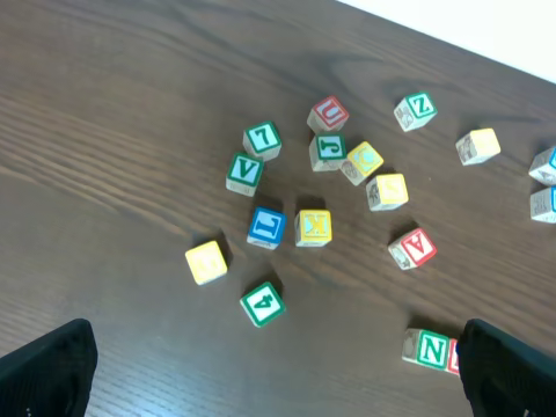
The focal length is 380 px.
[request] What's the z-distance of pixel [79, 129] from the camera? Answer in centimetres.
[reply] around 38.7 centimetres
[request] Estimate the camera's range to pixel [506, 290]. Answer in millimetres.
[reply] around 406 millimetres
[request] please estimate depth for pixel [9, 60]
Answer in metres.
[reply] around 0.397 metres
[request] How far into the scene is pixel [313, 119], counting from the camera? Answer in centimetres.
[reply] around 40.8 centimetres
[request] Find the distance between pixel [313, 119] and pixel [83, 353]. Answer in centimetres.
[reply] around 35.4 centimetres
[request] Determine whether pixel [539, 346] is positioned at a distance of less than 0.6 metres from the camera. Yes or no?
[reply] yes
